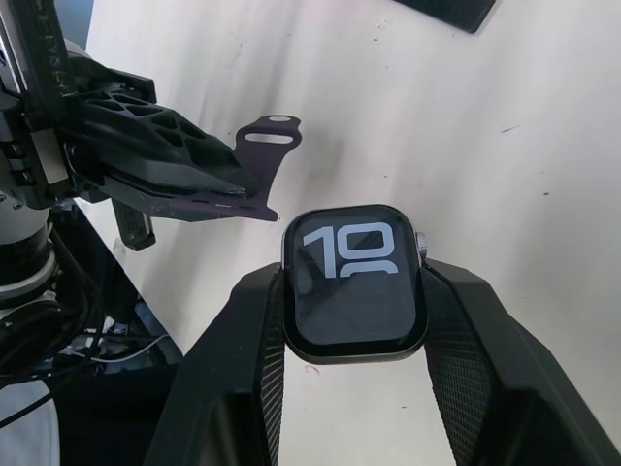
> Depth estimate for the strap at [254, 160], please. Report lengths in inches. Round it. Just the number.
5
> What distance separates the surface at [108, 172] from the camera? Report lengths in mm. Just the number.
113
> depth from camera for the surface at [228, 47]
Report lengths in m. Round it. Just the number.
0.29
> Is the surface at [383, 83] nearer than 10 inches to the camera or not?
yes
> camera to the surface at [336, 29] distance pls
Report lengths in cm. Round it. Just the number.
21
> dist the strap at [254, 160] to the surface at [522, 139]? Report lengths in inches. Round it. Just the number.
4
